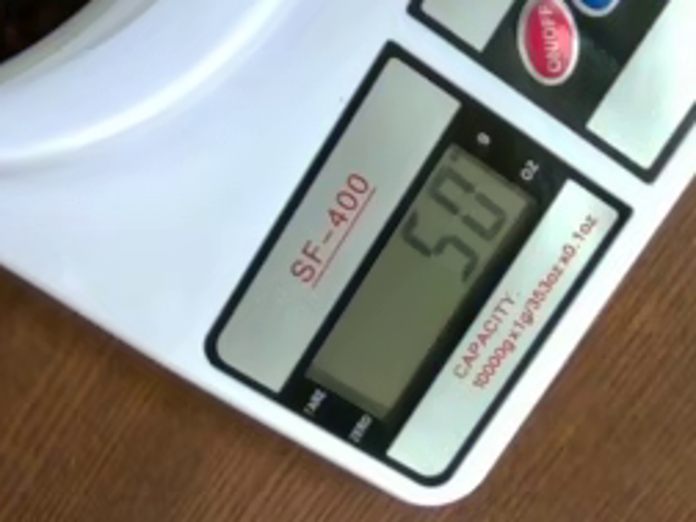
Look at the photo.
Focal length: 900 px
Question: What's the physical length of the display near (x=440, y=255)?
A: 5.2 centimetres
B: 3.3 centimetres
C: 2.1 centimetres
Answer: A

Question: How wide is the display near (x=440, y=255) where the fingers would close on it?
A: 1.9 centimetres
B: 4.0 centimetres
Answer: A

